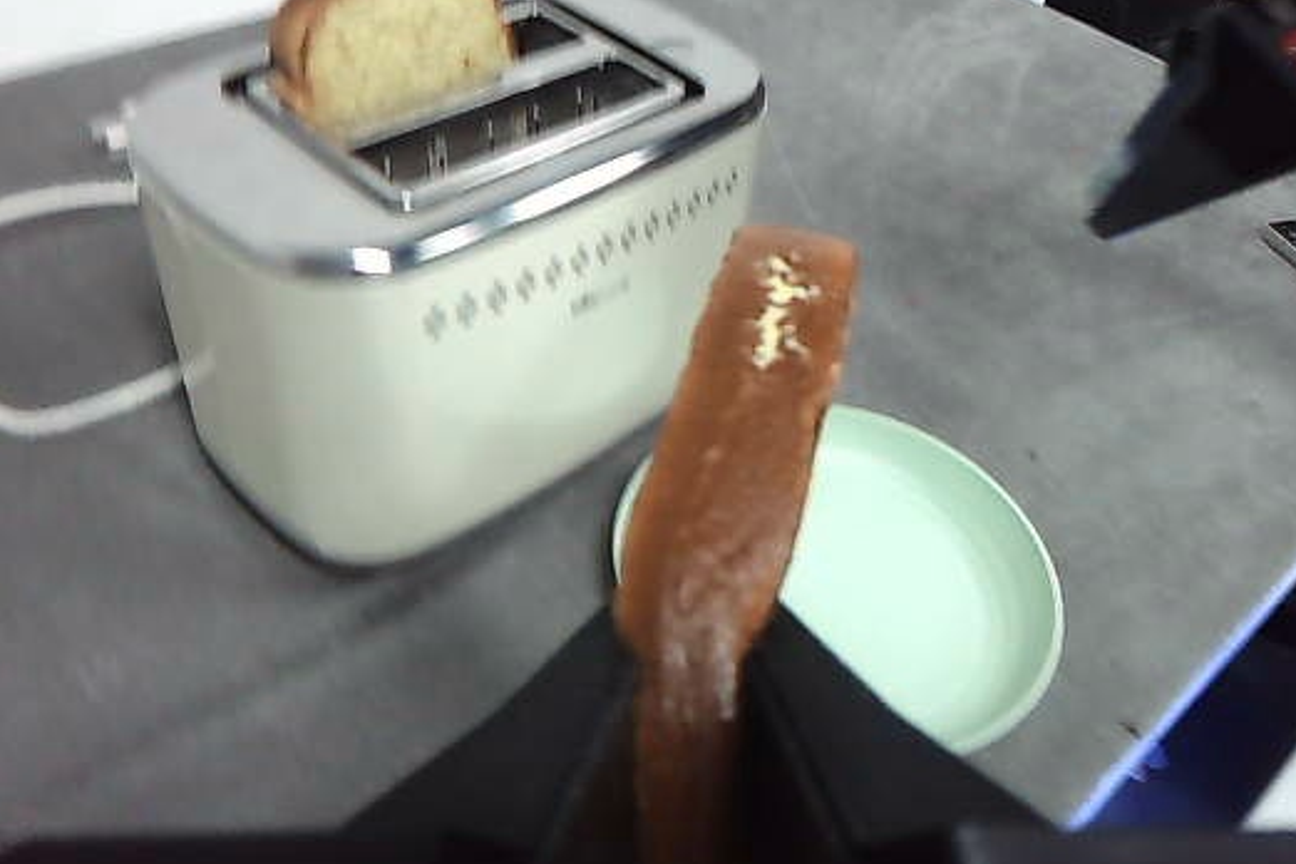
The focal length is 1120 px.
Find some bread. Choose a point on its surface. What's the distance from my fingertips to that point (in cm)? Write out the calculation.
Where the fingertips would meet: at (690, 613), depth ≈ 13.3 cm
Bread: at (736, 463), depth ≈ 11.1 cm
Forward = object depth − fingertip depth = 11.1 − 13.3 = -2.2 cm
Right of the fingertips ≈ 0.4 cm
Down from the fingertips ≈ -1.9 cm
Distance = √(forward² + right² + down²) = √((-2.2)² + 0.4² + (-1.9)²) = 2.9 cm
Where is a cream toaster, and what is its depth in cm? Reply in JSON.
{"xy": [453, 286], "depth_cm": 39.6}
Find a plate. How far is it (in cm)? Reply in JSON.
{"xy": [922, 572], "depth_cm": 52.3}
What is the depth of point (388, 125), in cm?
43.5
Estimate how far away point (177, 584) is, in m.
0.48
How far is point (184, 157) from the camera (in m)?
0.40
